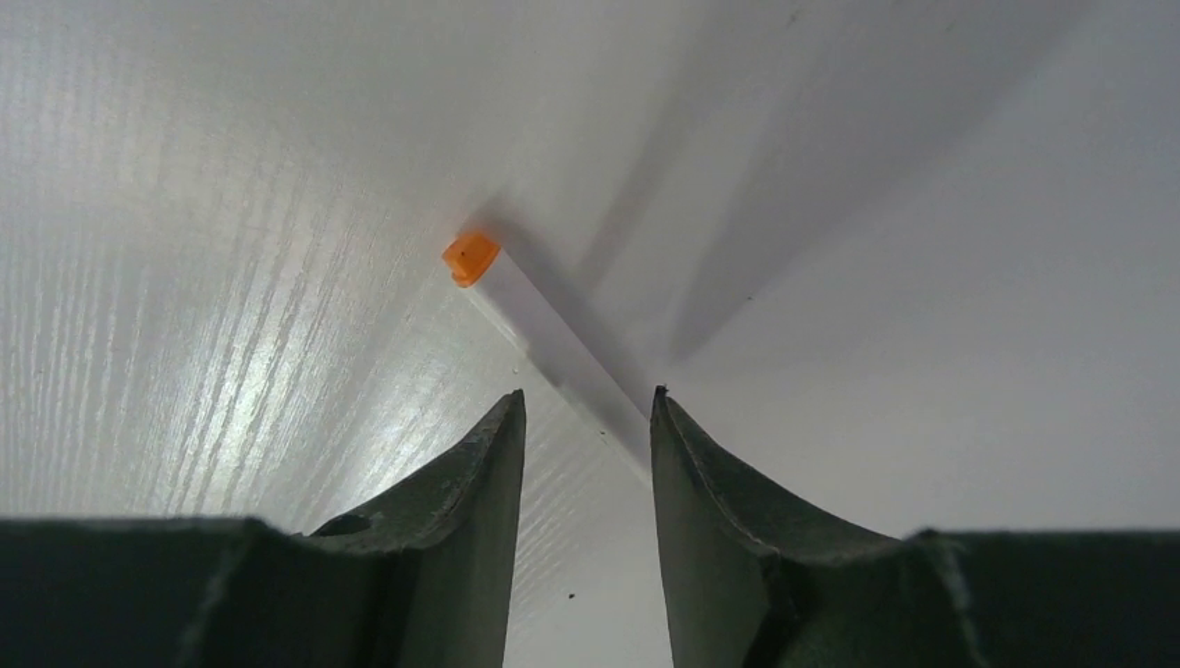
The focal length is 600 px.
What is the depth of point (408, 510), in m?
0.078
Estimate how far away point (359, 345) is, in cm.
15.3
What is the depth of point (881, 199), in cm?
13.0
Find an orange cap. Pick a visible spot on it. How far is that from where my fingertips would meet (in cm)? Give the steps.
Where the fingertips would meet: at (588, 402), depth ≈ 14.9 cm
Orange cap: at (469, 256), depth ≈ 13.2 cm
Ahead = object depth - fingertip depth = 13.2 - 14.9 = -1.7 cm
Right of the fingertips ≈ -2.6 cm
Down from the fingertips ≈ -3.4 cm
Total distance = √(ahead² + right² + down²) = √((-1.7)² + (-2.6)² + (-3.4)²) = 4.6 cm
